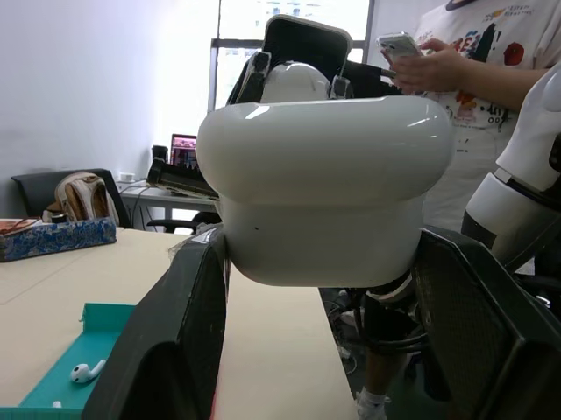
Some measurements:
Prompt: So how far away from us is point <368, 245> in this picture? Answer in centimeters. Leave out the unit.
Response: 8.5

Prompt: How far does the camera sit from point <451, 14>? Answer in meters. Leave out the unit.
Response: 0.853

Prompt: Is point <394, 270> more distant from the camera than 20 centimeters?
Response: No.

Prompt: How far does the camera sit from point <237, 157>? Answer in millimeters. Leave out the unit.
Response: 73

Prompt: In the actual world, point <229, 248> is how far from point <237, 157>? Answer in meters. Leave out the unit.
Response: 0.031

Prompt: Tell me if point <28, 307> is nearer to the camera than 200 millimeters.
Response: No.

